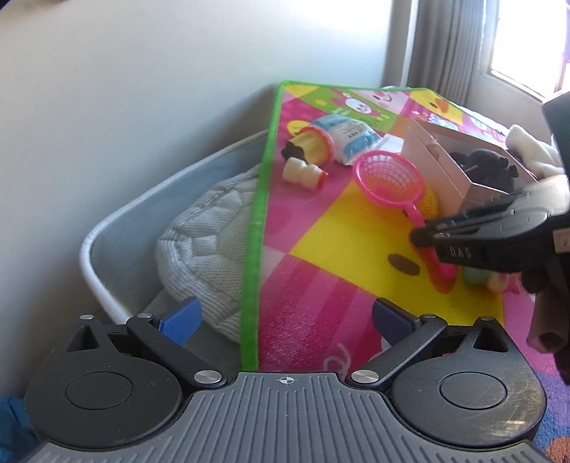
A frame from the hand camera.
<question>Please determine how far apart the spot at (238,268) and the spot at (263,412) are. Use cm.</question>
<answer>About 16.2 cm apart.</answer>
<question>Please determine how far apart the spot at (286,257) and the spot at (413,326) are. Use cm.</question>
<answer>About 11.8 cm apart.</answer>
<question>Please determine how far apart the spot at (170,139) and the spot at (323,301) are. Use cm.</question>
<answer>About 33.5 cm apart.</answer>
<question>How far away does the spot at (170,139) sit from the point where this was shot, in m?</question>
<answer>0.361 m or so.</answer>
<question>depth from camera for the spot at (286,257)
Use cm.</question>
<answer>Around 19.8 cm.</answer>
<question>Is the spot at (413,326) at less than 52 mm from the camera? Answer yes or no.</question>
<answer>no</answer>
